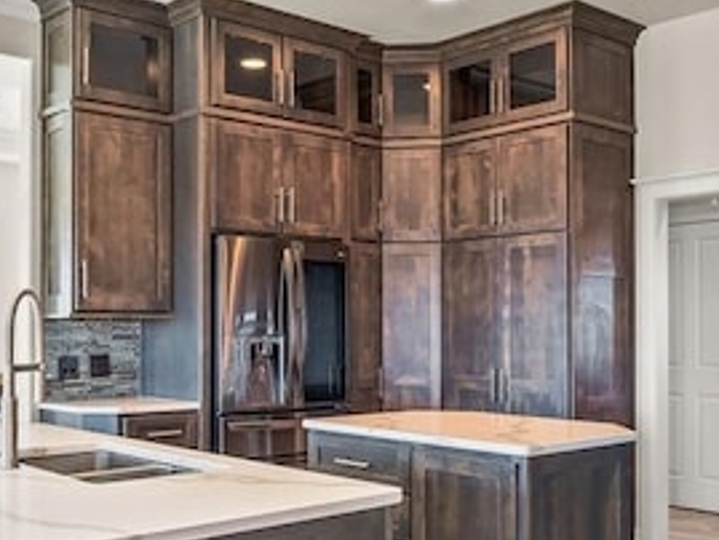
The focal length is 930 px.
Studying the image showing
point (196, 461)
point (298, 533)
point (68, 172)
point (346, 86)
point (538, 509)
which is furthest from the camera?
point (346, 86)

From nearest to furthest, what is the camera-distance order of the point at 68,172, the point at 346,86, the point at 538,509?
1. the point at 538,509
2. the point at 68,172
3. the point at 346,86

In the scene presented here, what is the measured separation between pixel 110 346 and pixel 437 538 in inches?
99.7

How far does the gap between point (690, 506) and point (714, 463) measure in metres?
0.37

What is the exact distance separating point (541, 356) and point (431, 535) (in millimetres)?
1951

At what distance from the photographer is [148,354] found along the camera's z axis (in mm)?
5139

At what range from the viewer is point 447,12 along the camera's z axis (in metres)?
5.18

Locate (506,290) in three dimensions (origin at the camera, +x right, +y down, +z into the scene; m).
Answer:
(0.81, 0.11, 5.22)

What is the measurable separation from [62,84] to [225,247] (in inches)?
45.9

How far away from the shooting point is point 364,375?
545 centimetres

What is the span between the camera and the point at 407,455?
3343 millimetres

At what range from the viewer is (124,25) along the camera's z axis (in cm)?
481

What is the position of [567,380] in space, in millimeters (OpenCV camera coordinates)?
(1092, 587, 4934)

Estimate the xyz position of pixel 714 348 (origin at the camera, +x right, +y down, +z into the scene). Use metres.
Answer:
(2.44, 0.55, 6.50)

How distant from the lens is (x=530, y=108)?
204 inches

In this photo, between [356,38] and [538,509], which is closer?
[538,509]

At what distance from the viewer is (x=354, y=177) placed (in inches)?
215

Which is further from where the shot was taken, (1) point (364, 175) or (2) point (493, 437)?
(1) point (364, 175)

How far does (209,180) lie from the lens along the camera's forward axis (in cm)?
477

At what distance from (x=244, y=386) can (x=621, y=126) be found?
256 centimetres

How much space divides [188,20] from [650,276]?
2.91 meters

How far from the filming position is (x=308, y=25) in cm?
521

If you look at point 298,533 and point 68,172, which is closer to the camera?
point 298,533
